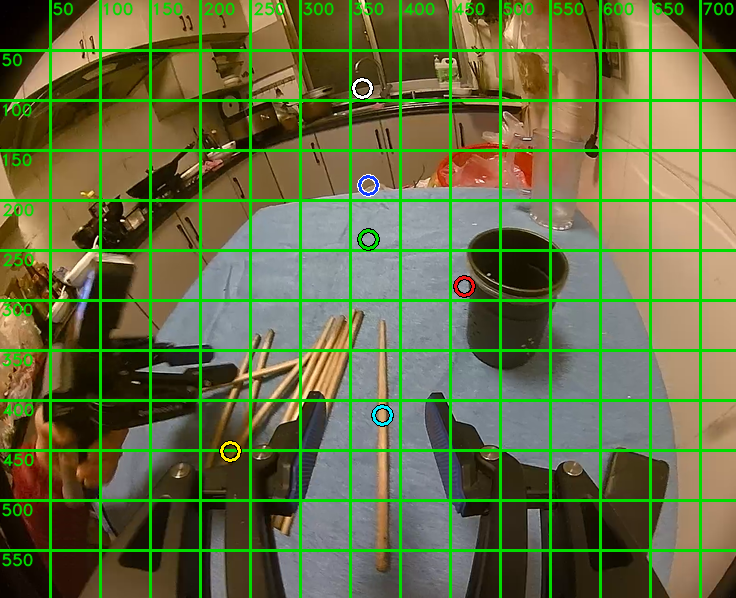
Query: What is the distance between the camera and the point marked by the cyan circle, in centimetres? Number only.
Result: 22.6
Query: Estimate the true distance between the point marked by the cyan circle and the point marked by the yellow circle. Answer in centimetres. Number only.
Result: 14.9
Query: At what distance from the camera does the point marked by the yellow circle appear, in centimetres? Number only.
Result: 21.7
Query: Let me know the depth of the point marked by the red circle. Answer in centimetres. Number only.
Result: 31.9
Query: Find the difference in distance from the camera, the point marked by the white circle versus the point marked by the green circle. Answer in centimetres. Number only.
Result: 119.2
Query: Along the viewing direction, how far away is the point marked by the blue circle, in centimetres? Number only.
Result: 154.2
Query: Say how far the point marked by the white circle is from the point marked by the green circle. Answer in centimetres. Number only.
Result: 185.2
